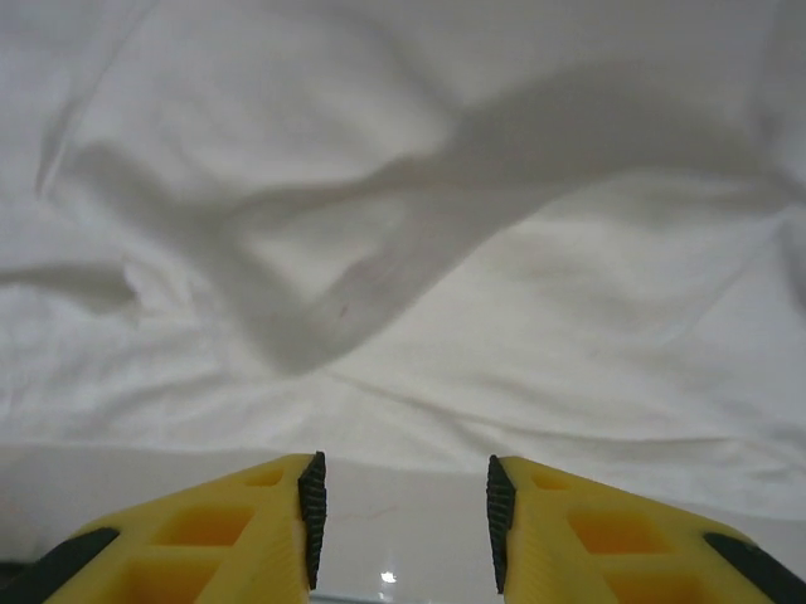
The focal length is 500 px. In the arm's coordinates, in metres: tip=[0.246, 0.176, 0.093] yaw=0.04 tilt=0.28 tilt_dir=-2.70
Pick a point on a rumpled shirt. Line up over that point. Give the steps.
Rumpled shirt: pixel (403, 252)
Going straight down, the gripper lands at: (470, 278)
Offset right in the image ~ -0.022 m
Offset up in the image ~ 0.006 m
Image right, in the arm's axes = (cos(yaw), sin(yaw)) = (cos(0.04), sin(0.04)) = (0.999, 0.040)
Image up, in the arm's axes = (-sin(yaw), cos(yaw)) = (-0.040, 0.999)
Move = offset right * image right + offset up * image up = -0.022 * (0.999, 0.040) + 0.006 * (-0.040, 0.999) = (-0.022, 0.005) m
Target = tip + move = (0.246, 0.176) + (-0.022, 0.005) = (0.224, 0.181) m
Distance to move = sqrt((-0.022)**2 + 0.005**2) = 0.023 m
Lined up to begin with (within 0.02 m)? 0.023 >= 0.02, so no
